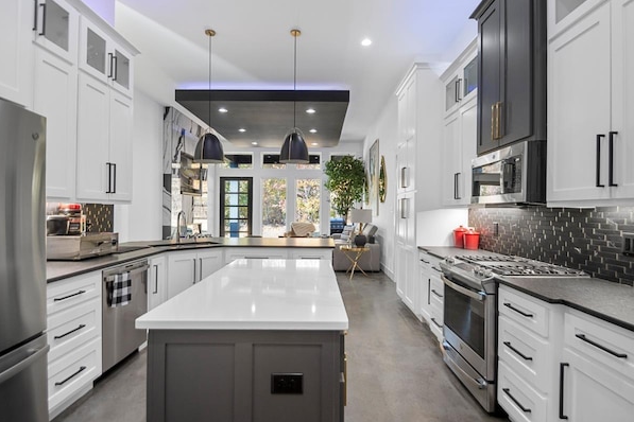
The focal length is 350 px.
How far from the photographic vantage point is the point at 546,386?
68.9 inches

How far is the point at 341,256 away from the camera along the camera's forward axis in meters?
7.11

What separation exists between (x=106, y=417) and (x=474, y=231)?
360 cm

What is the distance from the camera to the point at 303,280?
2049mm

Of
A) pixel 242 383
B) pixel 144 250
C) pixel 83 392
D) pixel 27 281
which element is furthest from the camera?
pixel 144 250

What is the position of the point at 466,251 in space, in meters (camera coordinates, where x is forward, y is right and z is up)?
(3.51, 1.50, -0.41)

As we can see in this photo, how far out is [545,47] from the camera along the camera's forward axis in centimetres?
213

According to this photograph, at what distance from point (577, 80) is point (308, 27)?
2.63 metres

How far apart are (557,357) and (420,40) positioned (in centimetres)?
350

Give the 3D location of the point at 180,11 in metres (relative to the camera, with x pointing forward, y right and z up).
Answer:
(3.38, -1.34, 1.97)

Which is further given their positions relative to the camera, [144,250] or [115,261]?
[144,250]

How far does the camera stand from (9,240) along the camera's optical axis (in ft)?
4.88

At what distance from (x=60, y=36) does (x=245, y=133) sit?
5.19 meters

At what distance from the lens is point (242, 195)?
32.8 feet

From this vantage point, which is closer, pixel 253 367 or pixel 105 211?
pixel 253 367

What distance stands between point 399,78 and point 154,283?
4339 mm

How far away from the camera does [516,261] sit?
276cm

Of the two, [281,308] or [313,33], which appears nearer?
[281,308]

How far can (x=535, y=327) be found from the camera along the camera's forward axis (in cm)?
182

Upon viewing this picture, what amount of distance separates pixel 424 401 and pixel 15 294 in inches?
96.0

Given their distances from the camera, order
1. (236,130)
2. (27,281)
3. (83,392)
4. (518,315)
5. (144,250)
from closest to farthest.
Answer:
(27,281)
(518,315)
(83,392)
(144,250)
(236,130)

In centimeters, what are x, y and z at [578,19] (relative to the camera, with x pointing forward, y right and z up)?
(187, 139, 102)

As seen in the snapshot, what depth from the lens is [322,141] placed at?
8.34 m
